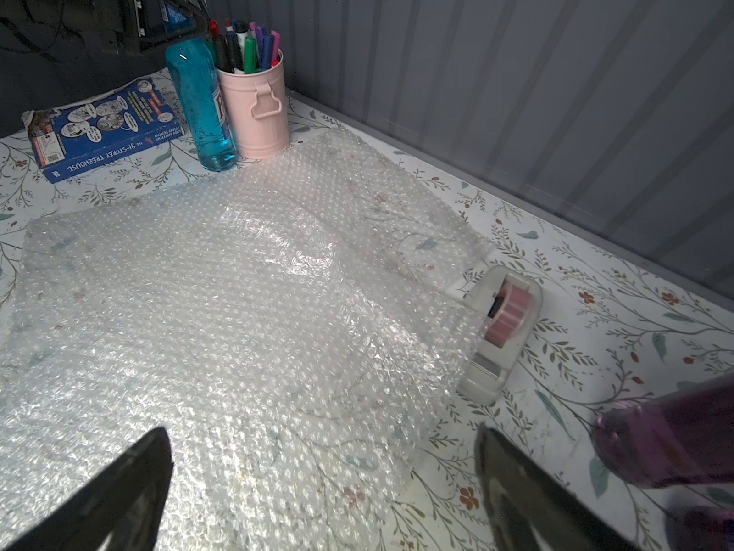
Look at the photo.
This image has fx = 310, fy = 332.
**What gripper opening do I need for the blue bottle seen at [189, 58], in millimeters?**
49 mm

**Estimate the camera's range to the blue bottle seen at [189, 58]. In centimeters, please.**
34.1 cm

